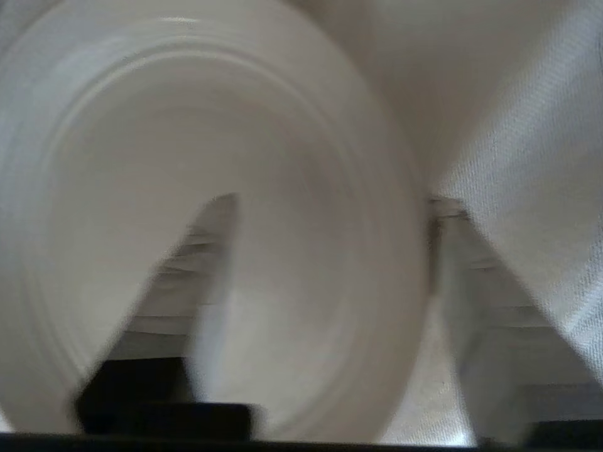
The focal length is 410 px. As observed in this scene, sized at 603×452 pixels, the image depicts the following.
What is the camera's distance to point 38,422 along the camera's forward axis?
161 mm

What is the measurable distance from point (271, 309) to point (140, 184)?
72mm

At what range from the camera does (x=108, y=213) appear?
0.168 metres

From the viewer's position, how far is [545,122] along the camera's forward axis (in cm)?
11.8

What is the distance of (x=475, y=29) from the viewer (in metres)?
0.122

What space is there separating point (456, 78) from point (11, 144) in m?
0.174

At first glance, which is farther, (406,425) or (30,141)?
(30,141)

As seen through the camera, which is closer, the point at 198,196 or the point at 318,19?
the point at 318,19

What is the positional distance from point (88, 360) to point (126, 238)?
0.055m

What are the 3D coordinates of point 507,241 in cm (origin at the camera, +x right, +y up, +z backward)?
(6.5, -0.5, -12.8)

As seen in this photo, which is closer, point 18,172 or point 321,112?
point 321,112

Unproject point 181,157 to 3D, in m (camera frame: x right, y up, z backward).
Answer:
(-0.046, 0.026, -0.156)

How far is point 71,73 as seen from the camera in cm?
15.8

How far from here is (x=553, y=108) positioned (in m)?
0.117

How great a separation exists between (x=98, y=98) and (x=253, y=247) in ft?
0.281

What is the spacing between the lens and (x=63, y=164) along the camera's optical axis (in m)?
0.167

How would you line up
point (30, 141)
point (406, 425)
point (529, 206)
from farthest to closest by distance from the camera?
1. point (30, 141)
2. point (406, 425)
3. point (529, 206)

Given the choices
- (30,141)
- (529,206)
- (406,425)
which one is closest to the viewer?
(529,206)

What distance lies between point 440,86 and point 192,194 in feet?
0.316

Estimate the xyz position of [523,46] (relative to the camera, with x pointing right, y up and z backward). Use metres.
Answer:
(0.064, 0.052, -0.117)

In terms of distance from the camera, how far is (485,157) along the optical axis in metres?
0.126

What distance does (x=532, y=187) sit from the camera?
12.3 cm

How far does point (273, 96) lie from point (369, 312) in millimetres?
82
